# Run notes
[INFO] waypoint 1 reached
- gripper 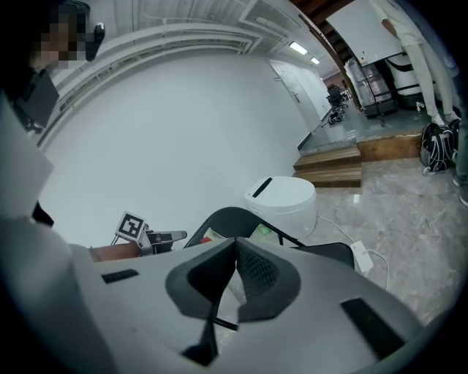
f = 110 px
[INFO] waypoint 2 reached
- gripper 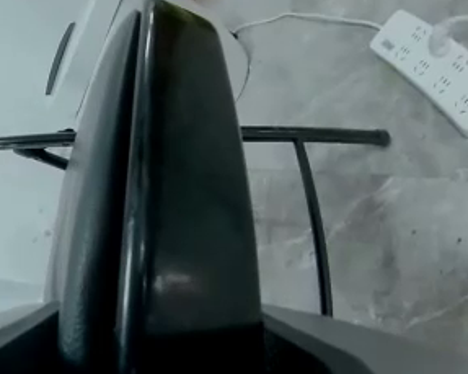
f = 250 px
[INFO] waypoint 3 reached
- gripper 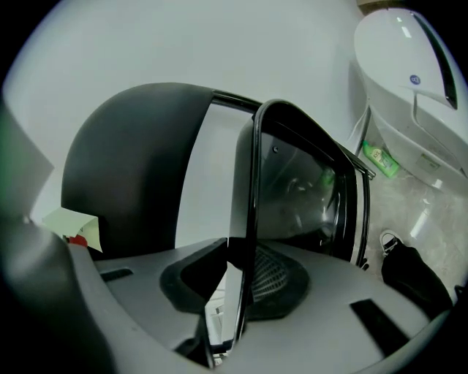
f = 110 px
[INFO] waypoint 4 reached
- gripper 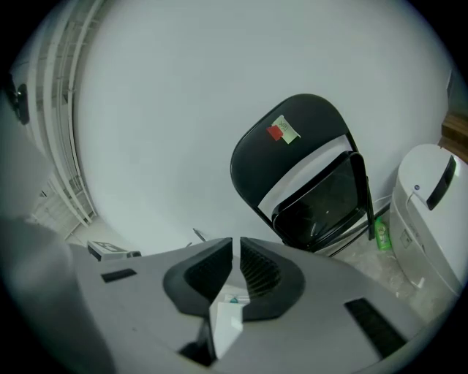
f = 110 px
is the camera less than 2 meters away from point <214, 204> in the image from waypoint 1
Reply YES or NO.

YES

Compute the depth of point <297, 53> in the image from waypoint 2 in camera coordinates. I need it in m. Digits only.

0.589

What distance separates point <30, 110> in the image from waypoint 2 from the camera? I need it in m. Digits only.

0.811

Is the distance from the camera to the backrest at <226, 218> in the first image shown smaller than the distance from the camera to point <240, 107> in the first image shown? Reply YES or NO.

YES

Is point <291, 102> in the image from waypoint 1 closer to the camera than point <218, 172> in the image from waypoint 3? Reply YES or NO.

NO

